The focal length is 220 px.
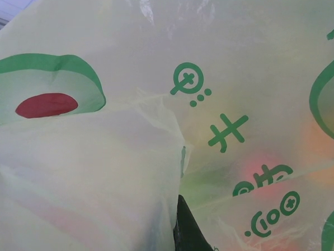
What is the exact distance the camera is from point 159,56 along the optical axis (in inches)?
7.76

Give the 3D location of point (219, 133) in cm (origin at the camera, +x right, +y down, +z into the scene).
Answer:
(4.6, 0.7, 19.3)

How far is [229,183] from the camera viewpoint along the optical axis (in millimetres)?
195

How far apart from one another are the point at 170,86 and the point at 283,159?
0.117m

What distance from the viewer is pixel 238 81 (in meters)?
0.194

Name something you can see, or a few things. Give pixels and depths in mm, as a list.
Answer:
- bag [154,76]: 197 mm

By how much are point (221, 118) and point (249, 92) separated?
0.111ft

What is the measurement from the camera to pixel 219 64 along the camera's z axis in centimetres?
19.5

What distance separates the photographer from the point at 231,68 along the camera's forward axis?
195 millimetres

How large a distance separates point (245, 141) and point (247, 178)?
0.033 m

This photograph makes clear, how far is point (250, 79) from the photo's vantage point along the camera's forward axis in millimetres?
193

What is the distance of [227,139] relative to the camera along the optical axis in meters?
0.193

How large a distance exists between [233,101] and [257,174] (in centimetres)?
6.8

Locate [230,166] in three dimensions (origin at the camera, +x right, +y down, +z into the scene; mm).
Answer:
(56, 37, 194)

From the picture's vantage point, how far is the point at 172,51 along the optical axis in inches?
7.77
